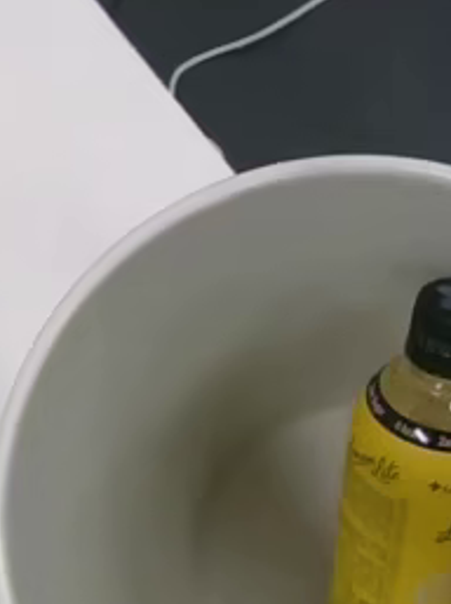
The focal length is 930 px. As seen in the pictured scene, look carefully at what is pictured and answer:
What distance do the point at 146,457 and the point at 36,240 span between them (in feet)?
0.741

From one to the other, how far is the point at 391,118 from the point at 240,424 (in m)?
1.021

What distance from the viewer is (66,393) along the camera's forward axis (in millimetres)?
300

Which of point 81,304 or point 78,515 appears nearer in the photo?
point 81,304

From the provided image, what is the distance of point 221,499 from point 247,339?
0.394 feet

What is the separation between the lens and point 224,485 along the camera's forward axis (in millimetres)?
469

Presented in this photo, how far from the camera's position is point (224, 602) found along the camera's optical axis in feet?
1.439

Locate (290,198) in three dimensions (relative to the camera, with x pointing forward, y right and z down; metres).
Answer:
(0.300, 0.020, -0.032)

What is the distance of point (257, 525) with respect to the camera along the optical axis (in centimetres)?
47.3

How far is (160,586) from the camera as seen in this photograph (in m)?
0.391

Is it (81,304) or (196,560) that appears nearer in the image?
(81,304)

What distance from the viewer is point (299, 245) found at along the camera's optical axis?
32.7 centimetres

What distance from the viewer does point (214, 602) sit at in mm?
435

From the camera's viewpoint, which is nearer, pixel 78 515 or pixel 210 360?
pixel 78 515

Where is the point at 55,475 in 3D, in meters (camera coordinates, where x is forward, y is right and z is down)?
(0.302, -0.057, 0.058)

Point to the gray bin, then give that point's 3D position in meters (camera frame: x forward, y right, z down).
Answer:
(167, 372), at (0.358, -0.023, 0.028)

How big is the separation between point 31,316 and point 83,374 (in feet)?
0.825

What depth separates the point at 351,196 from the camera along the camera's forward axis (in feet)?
0.983
